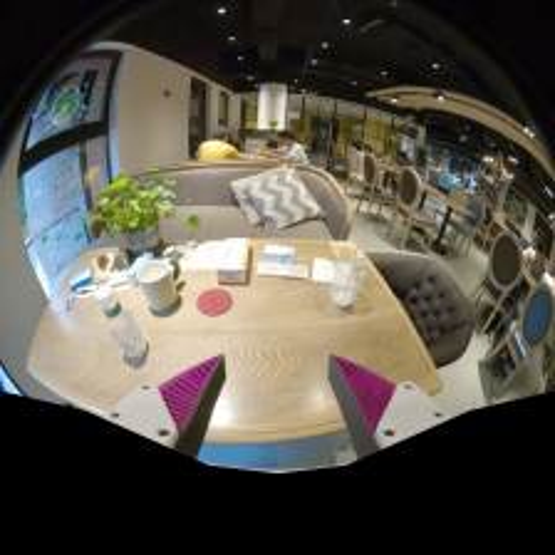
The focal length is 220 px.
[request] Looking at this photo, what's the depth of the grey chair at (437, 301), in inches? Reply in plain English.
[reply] The grey chair at (437, 301) is at a depth of 29.1 in.
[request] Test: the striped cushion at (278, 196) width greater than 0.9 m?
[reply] No
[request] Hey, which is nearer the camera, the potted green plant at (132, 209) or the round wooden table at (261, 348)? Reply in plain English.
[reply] Weighing the potted green plant at (132, 209) against the round wooden table at (261, 348) for camera distance, the nearer is the round wooden table.
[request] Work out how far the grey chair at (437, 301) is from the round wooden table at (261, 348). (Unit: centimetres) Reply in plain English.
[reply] The round wooden table at (261, 348) lies at a distance from the grey chair at (437, 301) of about 78.8 cm.
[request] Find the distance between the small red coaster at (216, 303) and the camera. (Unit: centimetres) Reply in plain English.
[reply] Along the camera's viewing axis, the small red coaster at (216, 303) is 50.4 cm out.
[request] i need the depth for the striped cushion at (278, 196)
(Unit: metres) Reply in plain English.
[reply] The striped cushion at (278, 196) lies at roughly 1.290 m from the camera.
